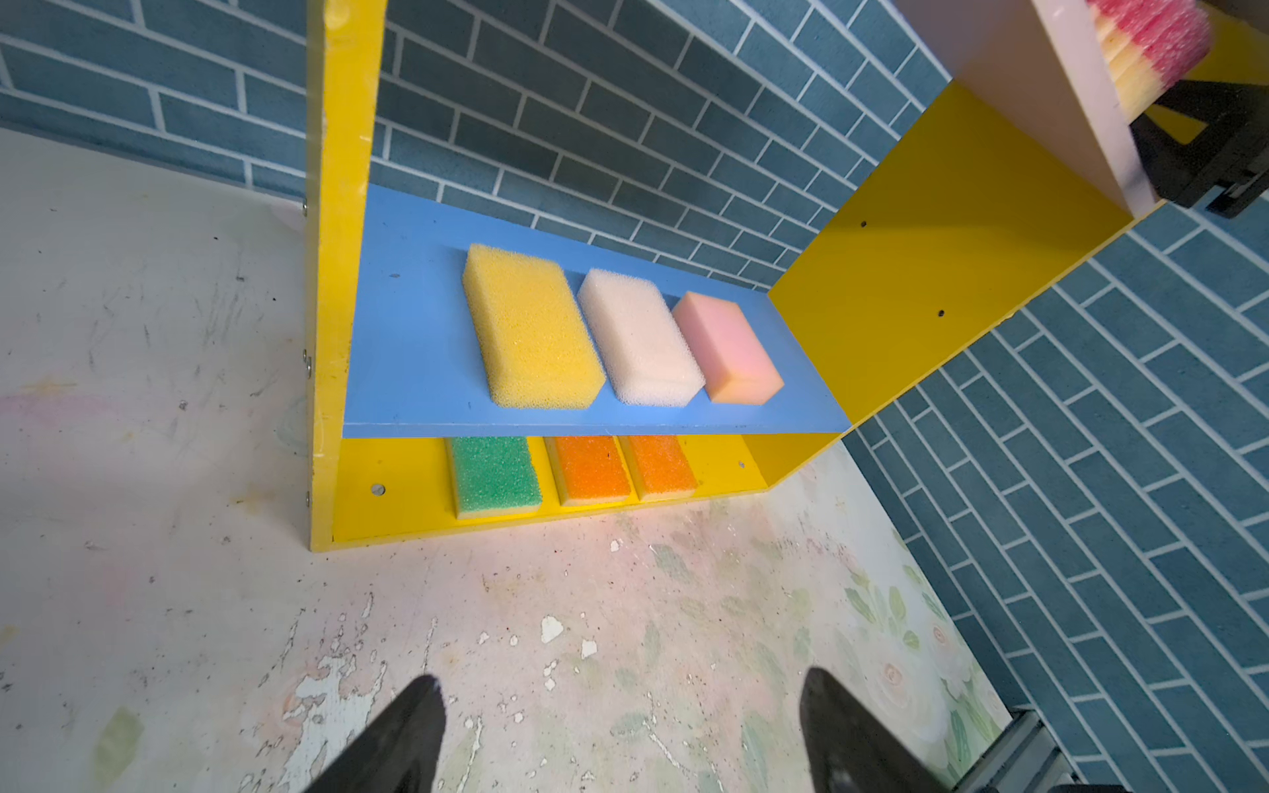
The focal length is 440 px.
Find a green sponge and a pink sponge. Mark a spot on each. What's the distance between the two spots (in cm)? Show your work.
Green sponge: pixel (494, 474), depth ≈ 37.4 cm
Pink sponge: pixel (728, 351), depth ≈ 38.3 cm
Gap in the image plane ≈ 22.2 cm
Depth gap = 38.3 - 37.4 = 0.9 cm
Total distance = √(gap in the image plane² + depth gap²) = √(22.2² + 0.9²) = 22.2 cm
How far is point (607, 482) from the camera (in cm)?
43.2
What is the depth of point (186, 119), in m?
0.419
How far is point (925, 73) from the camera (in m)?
0.628
